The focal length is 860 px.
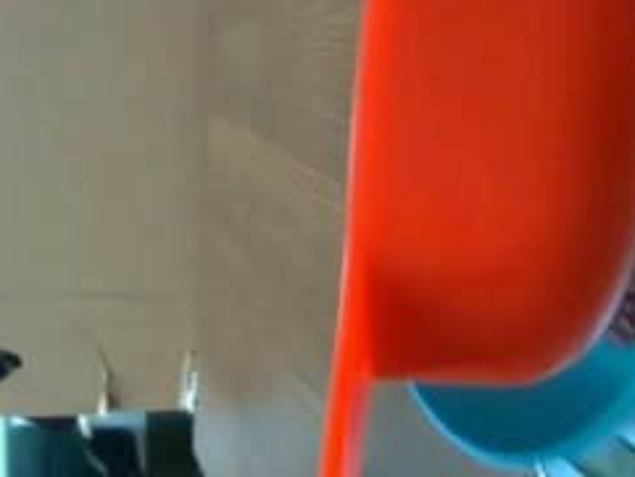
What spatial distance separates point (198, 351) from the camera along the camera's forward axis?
1033 millimetres

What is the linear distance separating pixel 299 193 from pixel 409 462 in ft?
0.880

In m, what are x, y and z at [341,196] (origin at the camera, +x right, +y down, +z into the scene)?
(0.017, -0.028, 0.597)

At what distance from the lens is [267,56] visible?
2.546ft

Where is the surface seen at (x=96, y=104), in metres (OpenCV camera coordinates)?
(-0.242, -0.146, 0.967)

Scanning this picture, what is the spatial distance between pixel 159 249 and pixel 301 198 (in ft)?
1.309

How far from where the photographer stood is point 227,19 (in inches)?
36.17

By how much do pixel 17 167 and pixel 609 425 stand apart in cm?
88.8

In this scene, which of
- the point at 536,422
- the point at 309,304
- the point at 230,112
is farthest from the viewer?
the point at 230,112

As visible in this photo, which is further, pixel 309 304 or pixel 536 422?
pixel 309 304

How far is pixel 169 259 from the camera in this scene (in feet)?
3.417

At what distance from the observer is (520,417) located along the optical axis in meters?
0.220

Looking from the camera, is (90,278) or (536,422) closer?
(536,422)

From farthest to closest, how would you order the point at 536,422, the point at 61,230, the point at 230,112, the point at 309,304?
the point at 61,230
the point at 230,112
the point at 309,304
the point at 536,422

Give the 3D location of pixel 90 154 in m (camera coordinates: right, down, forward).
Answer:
(-0.253, -0.093, 0.980)

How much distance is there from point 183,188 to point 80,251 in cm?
14.0

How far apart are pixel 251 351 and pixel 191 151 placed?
0.997ft

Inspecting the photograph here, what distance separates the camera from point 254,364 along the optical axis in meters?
0.801

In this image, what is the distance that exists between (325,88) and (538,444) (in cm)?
46.7

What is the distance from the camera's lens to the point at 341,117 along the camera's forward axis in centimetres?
60.2

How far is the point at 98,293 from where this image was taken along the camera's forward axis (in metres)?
1.024

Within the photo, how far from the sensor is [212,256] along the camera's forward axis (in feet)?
3.195
